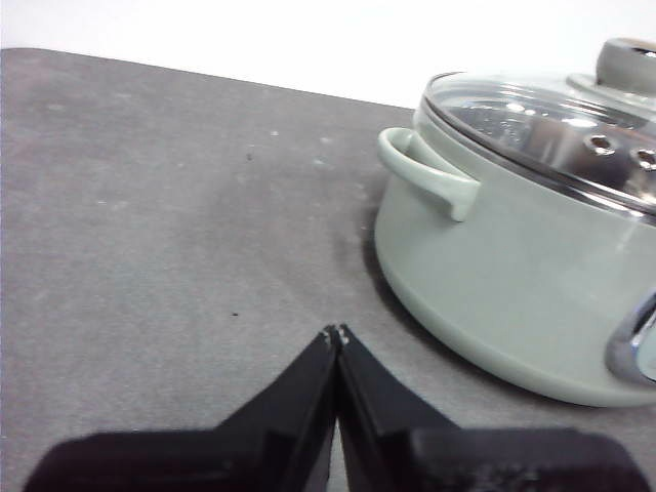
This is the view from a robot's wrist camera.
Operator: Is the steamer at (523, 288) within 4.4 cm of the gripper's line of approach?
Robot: no
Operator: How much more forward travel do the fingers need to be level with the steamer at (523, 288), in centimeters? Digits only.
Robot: 10.4
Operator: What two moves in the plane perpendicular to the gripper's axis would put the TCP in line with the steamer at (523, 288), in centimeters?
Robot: right by 9.7 and down by 3.3
